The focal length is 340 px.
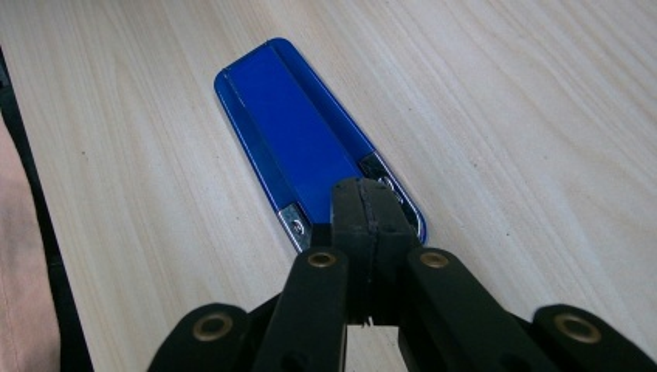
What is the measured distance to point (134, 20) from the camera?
20.7 cm

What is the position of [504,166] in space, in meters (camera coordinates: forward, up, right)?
(0.159, 0.009, 0.084)

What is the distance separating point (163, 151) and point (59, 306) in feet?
0.324

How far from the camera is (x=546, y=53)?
6.67 inches

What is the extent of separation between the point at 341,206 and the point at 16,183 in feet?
0.736

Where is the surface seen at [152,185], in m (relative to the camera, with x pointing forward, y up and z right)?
(0.181, 0.000, -0.094)

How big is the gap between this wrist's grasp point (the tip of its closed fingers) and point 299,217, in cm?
4.4

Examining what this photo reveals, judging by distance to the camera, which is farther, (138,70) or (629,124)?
(138,70)

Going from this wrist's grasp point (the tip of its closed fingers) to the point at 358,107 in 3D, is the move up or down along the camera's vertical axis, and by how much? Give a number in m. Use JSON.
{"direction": "up", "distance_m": 0.047}

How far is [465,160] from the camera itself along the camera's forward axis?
0.162 metres

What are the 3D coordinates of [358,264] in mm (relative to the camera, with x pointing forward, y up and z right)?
(78, -18, 7)

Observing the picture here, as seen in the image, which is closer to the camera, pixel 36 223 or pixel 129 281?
pixel 129 281

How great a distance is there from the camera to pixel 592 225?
148 mm

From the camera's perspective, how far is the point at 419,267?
69 mm

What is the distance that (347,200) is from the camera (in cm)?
9.1

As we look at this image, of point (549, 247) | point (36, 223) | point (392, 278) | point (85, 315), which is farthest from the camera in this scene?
point (36, 223)

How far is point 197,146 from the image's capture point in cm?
18.2

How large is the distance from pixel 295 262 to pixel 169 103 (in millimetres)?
159

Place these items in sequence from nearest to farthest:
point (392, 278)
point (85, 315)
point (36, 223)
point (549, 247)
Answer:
point (392, 278)
point (549, 247)
point (85, 315)
point (36, 223)

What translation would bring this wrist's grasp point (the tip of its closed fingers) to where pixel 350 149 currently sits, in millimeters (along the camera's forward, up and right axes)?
(45, 23, 2)

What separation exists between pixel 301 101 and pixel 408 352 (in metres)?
0.123

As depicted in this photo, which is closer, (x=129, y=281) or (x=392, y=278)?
(x=392, y=278)

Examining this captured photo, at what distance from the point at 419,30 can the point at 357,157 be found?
3.29 inches

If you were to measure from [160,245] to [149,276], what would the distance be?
0.016m

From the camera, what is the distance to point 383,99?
0.175 metres

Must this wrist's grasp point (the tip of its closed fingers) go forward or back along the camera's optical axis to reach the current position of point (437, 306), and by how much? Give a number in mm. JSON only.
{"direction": "back", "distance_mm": 55}

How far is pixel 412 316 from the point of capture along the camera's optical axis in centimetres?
7.0
